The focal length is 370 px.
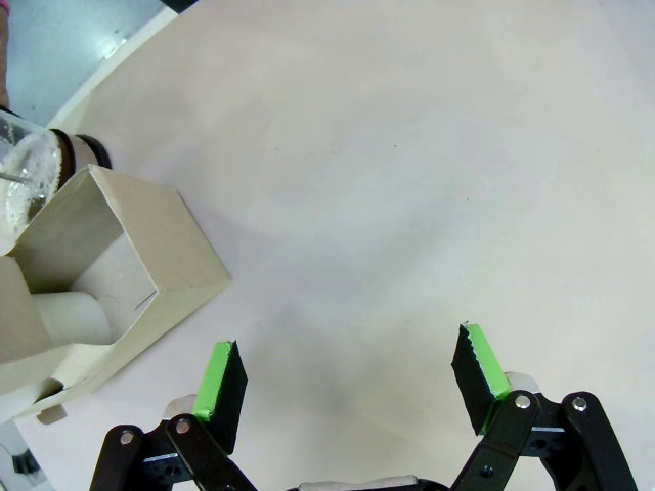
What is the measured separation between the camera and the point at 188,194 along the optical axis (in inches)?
10.19

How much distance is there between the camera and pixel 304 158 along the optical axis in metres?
0.248

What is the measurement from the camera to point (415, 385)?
229 mm

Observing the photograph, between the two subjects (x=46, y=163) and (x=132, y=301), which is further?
(x=132, y=301)

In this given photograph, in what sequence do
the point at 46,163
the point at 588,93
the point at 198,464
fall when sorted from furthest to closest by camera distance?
the point at 588,93 → the point at 46,163 → the point at 198,464

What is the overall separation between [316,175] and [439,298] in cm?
11.5

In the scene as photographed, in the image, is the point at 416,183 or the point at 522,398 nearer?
the point at 522,398

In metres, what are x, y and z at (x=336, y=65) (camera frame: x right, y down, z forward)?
(0.006, -0.136, 0.249)

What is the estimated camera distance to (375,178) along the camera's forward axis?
24.1 cm

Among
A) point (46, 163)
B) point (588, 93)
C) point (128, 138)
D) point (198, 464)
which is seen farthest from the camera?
point (128, 138)

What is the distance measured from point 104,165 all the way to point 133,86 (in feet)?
0.243

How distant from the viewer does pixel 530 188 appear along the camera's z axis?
0.226 metres

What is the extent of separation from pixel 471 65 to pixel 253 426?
306 mm

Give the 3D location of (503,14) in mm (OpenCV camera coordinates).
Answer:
(142, -192, 234)

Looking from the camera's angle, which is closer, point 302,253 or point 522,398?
point 522,398

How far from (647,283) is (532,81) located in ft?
0.588

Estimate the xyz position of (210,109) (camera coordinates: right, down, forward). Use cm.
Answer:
(-8.9, -10.8, 26.1)

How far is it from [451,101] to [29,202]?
30.6 centimetres

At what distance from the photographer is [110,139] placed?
27.3 centimetres

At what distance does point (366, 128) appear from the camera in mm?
244

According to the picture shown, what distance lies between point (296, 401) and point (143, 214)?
156 millimetres

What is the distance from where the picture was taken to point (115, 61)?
0.916 feet

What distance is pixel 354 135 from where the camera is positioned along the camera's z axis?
24.5 centimetres
